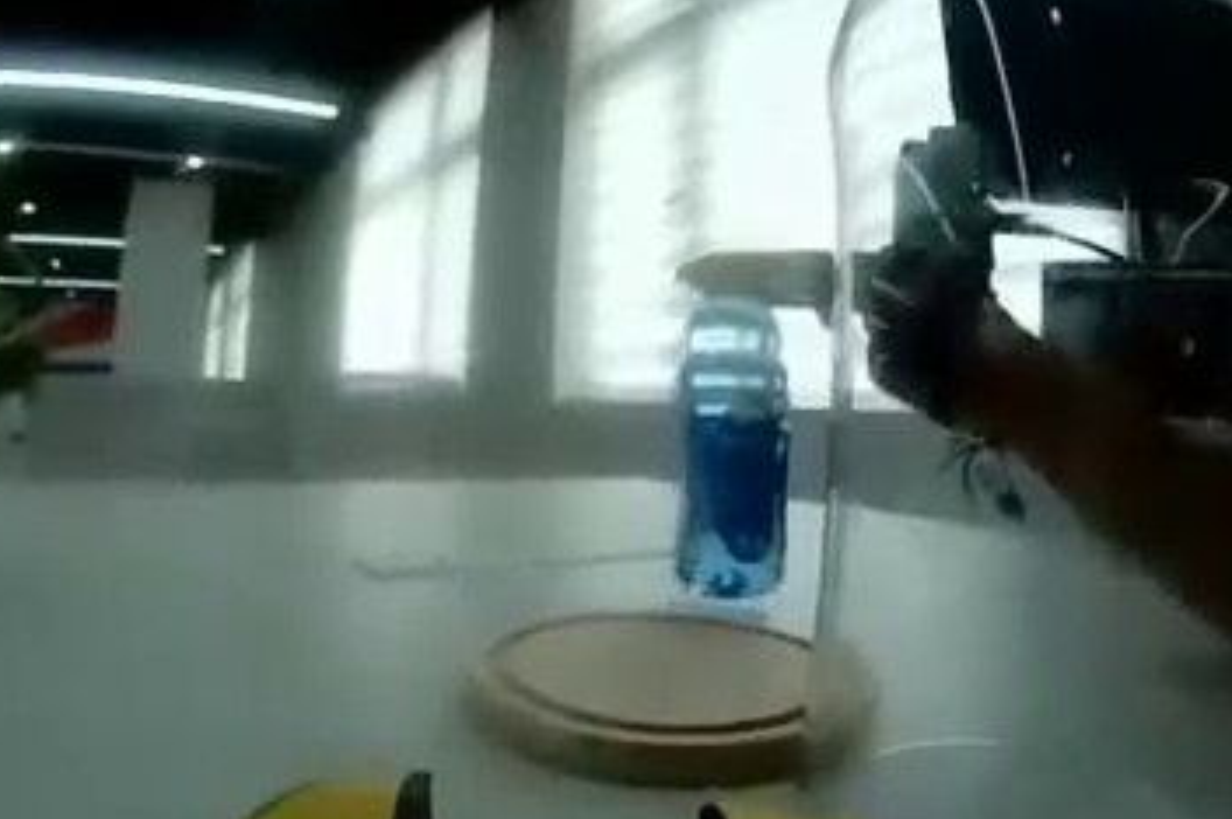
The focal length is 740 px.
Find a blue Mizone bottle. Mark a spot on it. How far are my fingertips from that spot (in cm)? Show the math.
Where the fingertips would meet: pixel (568, 751), depth ≈ 12.4 cm
Blue Mizone bottle: pixel (733, 460), depth ≈ 45.1 cm
Forward = object depth - fingertip depth = 45.1 - 12.4 = 32.7 cm
Right of the fingertips ≈ 9.5 cm
Down from the fingertips ≈ -5.4 cm
Distance = √(forward² + right² + down²) = √(32.7² + 9.5² + (-5.4)²) = 34.5 cm
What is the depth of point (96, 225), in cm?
431.6
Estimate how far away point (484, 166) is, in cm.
309.8
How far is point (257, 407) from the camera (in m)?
1.097
